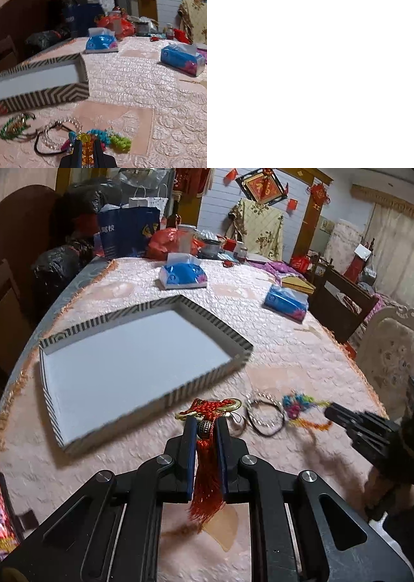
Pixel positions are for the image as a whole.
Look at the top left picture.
1. What's the range from the camera to the point at (103,76)? Tell me briefly.
366 mm, roughly.
2. How far away from the viewer does the point at (148,114) sit? Tell me briefly.
Close to 224 mm.
3. Where along the depth axis is the point at (196,117), counting from the camera? Tell me briefly.
206 mm from the camera.
